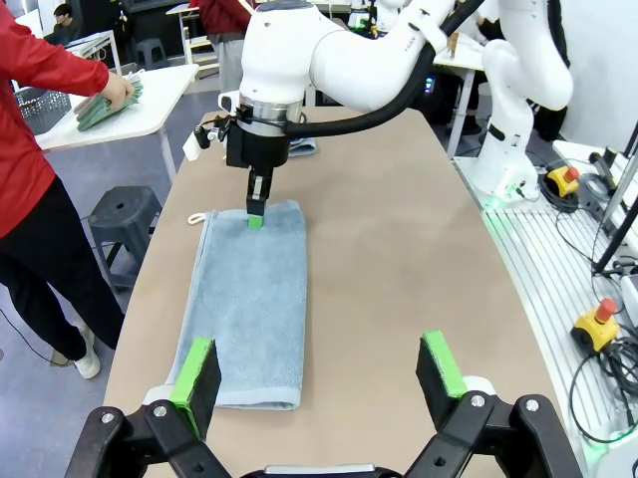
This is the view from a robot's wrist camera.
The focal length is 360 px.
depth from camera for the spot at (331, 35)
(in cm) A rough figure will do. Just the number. 40
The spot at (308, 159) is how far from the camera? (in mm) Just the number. 754
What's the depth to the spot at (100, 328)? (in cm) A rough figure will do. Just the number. 104
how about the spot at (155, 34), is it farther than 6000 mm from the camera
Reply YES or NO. NO
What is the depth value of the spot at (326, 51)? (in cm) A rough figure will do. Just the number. 40
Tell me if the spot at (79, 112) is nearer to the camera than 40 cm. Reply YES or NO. NO
